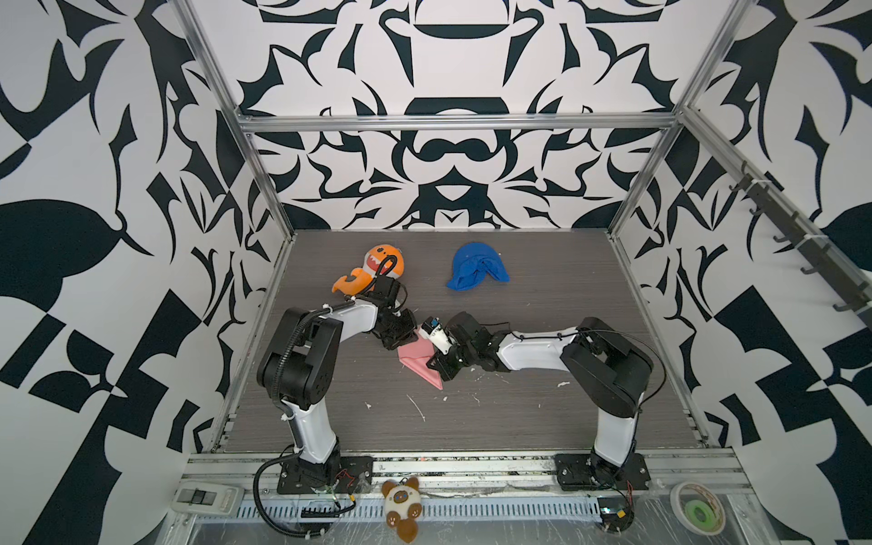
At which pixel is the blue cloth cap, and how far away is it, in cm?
(471, 263), 107.3 cm
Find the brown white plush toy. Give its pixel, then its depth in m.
(403, 506), 0.693 m
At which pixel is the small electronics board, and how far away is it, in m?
(617, 515), 0.713 m
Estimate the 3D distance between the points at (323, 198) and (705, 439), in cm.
128.8
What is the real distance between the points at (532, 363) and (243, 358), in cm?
81.8
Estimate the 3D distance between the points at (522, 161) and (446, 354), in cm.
64.9
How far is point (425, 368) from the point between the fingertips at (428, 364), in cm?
1.2
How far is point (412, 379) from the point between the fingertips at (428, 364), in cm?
5.4
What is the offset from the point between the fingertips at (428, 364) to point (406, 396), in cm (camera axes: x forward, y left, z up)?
-3.9, 5.3, -6.8
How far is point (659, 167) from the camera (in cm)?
105.3
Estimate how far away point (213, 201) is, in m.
0.879
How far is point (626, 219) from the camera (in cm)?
121.4
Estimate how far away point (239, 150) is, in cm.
100.1
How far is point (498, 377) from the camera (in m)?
0.903
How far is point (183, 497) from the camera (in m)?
0.691
